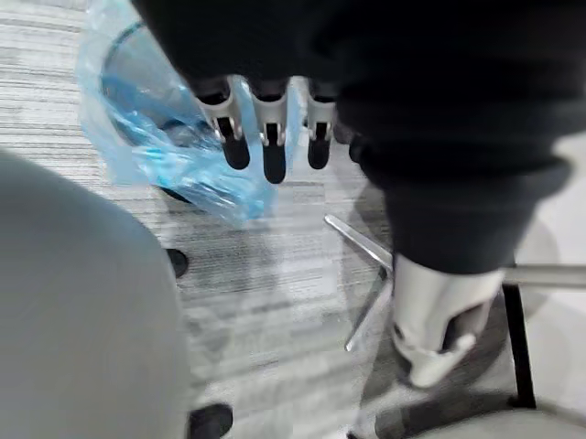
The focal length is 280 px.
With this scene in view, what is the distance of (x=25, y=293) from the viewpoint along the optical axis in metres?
0.093

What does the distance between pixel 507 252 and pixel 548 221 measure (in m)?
0.954

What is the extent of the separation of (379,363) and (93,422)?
0.688m

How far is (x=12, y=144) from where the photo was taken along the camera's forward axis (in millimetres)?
446

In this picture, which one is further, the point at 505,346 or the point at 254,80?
the point at 505,346

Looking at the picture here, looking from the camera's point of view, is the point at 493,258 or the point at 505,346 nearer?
the point at 493,258

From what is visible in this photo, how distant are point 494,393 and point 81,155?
1197 millimetres

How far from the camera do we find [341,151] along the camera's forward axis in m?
0.714

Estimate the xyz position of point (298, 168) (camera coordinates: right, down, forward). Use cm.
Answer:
(-0.7, -13.8, 65.8)

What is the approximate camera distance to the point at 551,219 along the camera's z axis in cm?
76.7

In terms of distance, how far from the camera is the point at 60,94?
0.481 m

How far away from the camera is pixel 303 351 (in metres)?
0.609

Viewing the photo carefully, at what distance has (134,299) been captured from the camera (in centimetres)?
13.6

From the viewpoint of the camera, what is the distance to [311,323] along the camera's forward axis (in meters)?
0.625

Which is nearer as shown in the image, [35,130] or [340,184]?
[35,130]

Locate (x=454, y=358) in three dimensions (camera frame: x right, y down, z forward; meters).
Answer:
(0.051, 0.044, 0.094)

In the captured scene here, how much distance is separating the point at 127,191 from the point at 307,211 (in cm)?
36.2
